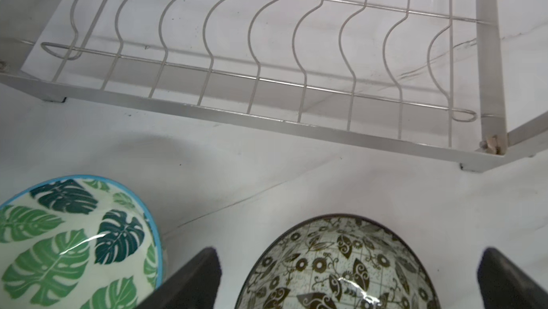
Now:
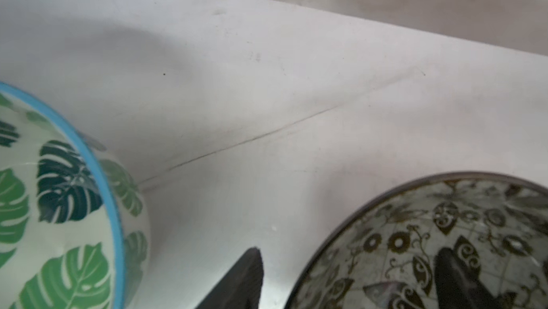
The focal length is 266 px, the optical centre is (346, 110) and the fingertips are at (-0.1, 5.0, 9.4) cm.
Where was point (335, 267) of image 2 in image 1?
[275, 277]
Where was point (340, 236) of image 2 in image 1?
[271, 249]
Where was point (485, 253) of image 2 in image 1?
[370, 269]
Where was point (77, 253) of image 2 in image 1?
[116, 283]
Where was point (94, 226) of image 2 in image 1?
[129, 265]
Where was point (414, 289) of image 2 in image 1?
[330, 297]
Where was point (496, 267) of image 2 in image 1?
[377, 277]
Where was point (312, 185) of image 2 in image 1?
[269, 232]
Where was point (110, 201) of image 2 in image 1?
[143, 248]
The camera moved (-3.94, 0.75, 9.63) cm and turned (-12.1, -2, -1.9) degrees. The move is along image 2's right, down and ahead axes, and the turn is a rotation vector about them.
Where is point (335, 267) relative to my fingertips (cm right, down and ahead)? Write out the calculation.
In image 1: (275, 277)
Lens distortion: small, but non-square pixels can throw off triangulation
Depth ≈ 9.4 cm
Right of the camera ≈ -0.4 cm
Down from the camera ≈ 5.2 cm
From the fingertips = (right, down, depth) - fingertips = (-0.4, 5.2, 9.4) - (-0.1, 5.0, 9.4) = (-0.3, 0.2, 0.0) cm
Would the fingertips close on that exact spot? yes
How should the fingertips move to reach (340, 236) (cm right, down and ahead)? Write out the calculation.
In image 1: (271, 249)
Lens distortion: small
With the camera's turn undone = (271, 249) rotated by (12.1, 2, 1.9) degrees = (283, 181)
Parallax in x = 283 - 340 = -57 px
Pixels from centre = 283 - 346 = -63 px
Depth = (focal length · move right - pixels from centre · move ahead) / parallax = (266 · (-3.94) - (-63) · 9.63) / (-57) = (-1048.04 - (-606.69)) / (-57) = -441.35 / (-57) = 7.7 cm
Right of the camera ≈ -0.2 cm
Down from the camera ≈ 3.4 cm
From the fingertips = (right, down, depth) - fingertips = (-0.2, 3.4, 7.7) - (-0.1, 5.0, 9.4) = (-0.1, -1.6, -1.7) cm
Would the fingertips close on that exact spot? no
